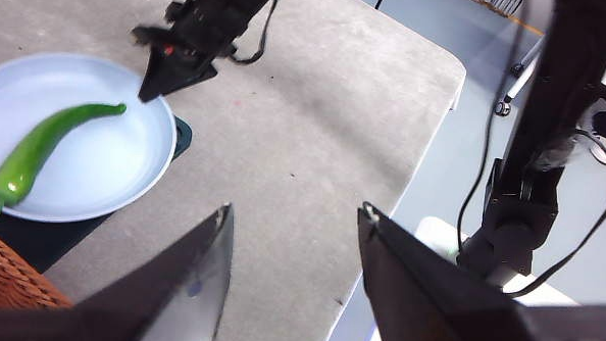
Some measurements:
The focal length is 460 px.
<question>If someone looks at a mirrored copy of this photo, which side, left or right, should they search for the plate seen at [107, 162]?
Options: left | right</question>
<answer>right</answer>
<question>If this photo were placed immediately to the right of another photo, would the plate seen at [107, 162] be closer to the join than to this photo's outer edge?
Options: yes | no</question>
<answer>yes</answer>
